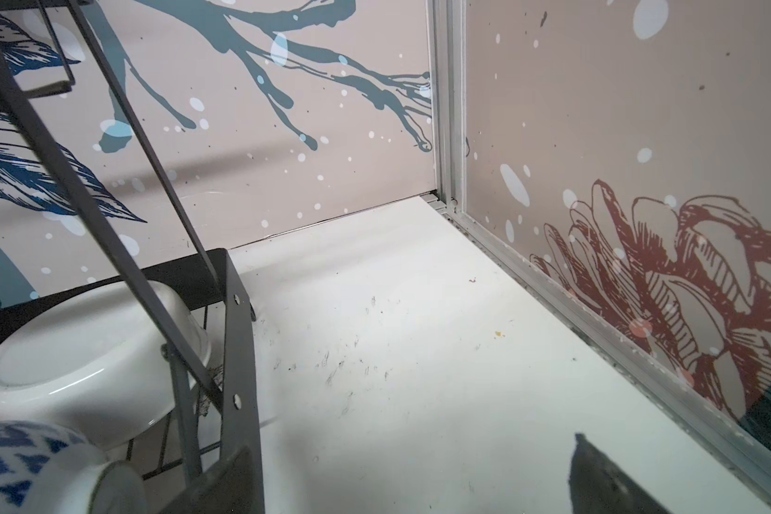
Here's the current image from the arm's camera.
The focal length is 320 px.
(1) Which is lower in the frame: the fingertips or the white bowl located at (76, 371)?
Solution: The fingertips.
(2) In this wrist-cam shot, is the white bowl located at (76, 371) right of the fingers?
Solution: No.
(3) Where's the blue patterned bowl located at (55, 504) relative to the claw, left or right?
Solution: left
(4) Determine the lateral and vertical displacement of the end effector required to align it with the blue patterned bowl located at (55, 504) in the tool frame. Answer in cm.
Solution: 12.6 to the left and 3.0 down
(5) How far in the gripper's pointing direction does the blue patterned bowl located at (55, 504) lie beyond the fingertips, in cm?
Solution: 0.6
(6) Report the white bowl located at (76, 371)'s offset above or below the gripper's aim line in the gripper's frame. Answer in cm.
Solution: 3.4 down
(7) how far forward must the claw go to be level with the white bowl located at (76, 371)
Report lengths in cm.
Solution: 7.3
